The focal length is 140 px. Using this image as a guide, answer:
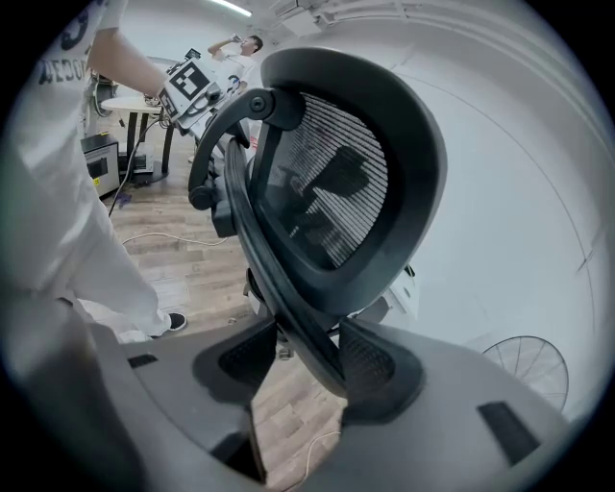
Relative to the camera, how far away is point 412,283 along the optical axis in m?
0.825

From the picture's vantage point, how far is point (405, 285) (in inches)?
28.47

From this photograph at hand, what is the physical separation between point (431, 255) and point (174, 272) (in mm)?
1807

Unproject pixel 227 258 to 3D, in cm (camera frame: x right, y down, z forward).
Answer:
(-64.0, 10.5, 104.9)

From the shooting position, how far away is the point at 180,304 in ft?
2.153

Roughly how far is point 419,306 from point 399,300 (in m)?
0.615

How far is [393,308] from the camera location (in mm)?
649

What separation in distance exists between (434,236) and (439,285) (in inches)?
14.76

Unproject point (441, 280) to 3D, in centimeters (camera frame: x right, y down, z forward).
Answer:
(99.6, 25.9, 84.5)

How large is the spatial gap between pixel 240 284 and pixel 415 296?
117.2 centimetres

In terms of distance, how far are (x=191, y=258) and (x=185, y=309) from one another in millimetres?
376

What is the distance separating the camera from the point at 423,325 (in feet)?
3.033

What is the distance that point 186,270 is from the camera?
799mm

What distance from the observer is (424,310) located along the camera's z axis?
3.039 ft

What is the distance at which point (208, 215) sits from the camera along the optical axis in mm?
1178

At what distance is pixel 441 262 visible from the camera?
2.774ft

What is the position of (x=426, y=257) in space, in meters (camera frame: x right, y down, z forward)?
(0.891, 0.087, 0.921)
